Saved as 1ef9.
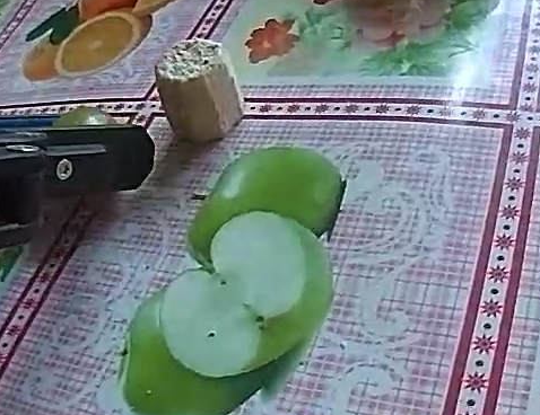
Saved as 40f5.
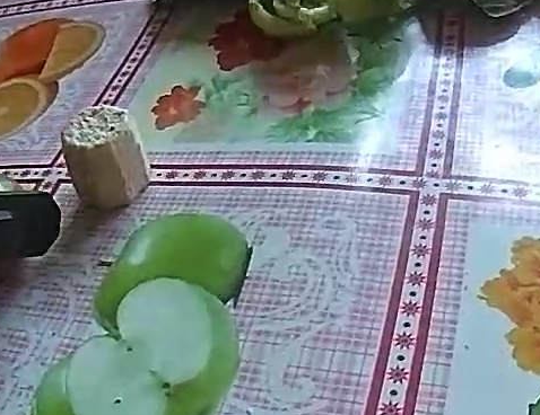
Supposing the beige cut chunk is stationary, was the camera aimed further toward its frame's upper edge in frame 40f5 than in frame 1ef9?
yes
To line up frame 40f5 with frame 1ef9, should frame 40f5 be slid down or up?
up
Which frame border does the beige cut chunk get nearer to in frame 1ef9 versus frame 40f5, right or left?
right
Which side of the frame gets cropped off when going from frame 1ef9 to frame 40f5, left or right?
left
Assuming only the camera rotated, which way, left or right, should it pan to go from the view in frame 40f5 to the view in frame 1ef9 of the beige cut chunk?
left
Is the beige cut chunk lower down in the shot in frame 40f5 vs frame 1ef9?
yes
